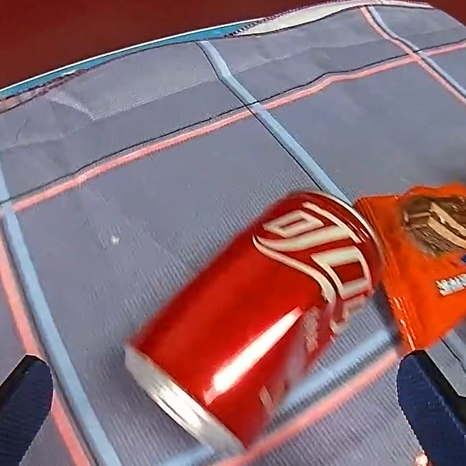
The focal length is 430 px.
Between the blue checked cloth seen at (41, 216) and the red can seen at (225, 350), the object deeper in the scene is the blue checked cloth.
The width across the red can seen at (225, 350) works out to 1.9 inches.
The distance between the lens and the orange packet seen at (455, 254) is 7.2 inches.
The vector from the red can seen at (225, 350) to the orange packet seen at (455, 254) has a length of 5.1 inches.
